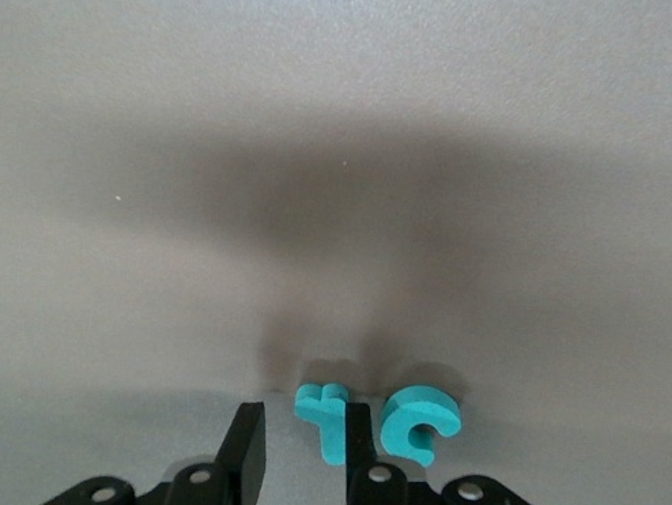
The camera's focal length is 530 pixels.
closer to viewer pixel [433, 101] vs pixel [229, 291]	pixel [433, 101]
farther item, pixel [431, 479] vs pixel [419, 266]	pixel [431, 479]
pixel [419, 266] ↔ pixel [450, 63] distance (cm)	5.5
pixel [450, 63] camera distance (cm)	13.0
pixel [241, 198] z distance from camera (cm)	14.5
